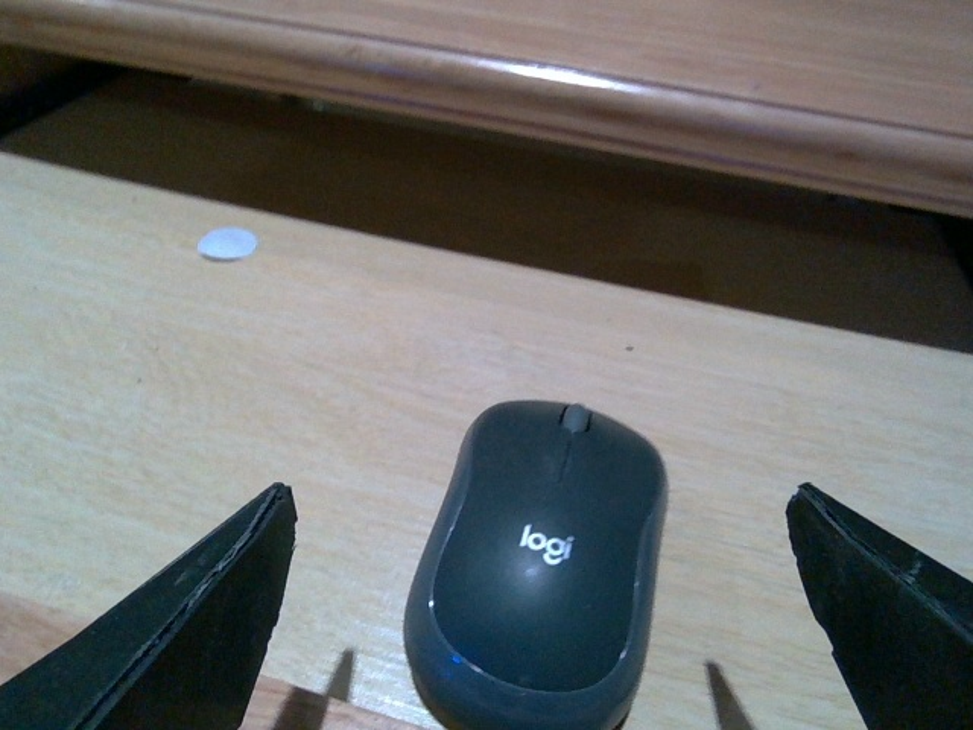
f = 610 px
[request] To swap the mouse located at 540,564 and the small white disc located at 230,245, which way should someone at the camera slide the mouse located at 540,564, right or left?
Options: right | left
[reply] left
[request] Suppose the image is mirrored top-to-bottom; is the small white disc located at 230,245 then positioned lower in it than the mouse located at 540,564?
Options: no | yes
[reply] yes
[request] In a left-right flipped copy of this picture, which side would the small white disc located at 230,245 be on relative to the mouse located at 540,564, right or left?
Options: left | right
[reply] right
[request] If you set aside whichever of the small white disc located at 230,245 and the mouse located at 540,564 is farther from the camera, is the small white disc located at 230,245 what remains?
Options: no | yes
[reply] no
